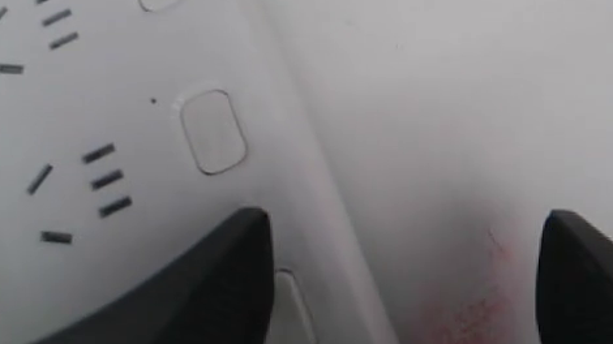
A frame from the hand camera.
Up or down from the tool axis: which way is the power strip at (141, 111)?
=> Up
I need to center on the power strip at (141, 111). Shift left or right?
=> Left
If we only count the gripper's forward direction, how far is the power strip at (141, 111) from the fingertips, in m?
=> Around 0.033 metres
